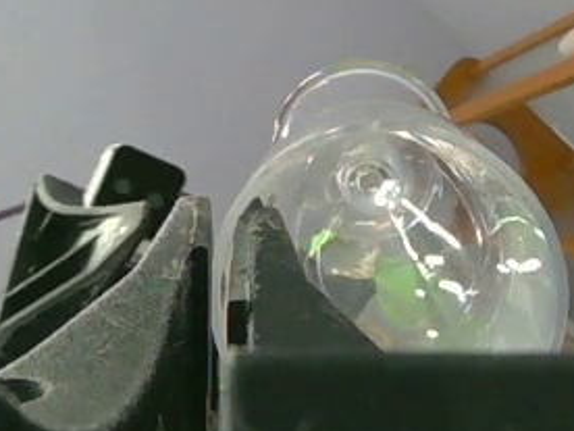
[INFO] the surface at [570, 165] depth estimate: 91.7 cm
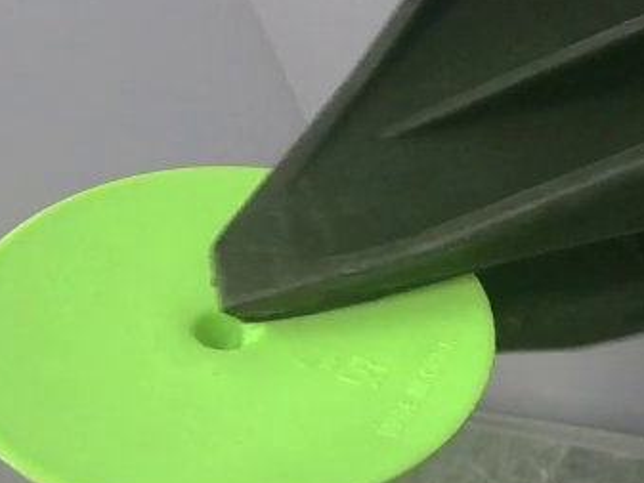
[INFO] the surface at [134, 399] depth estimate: 10.1 cm
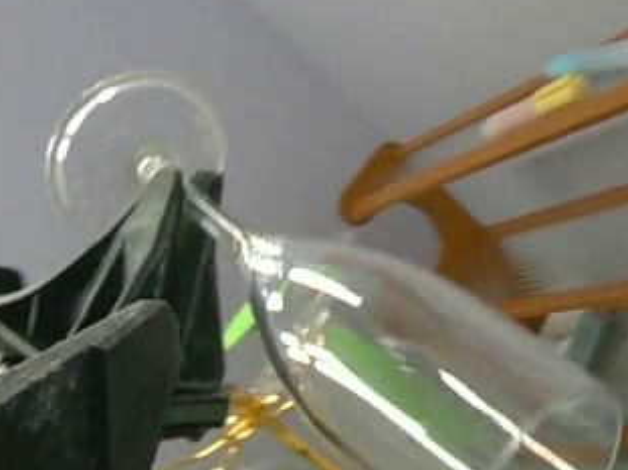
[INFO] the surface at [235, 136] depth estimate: 102.6 cm
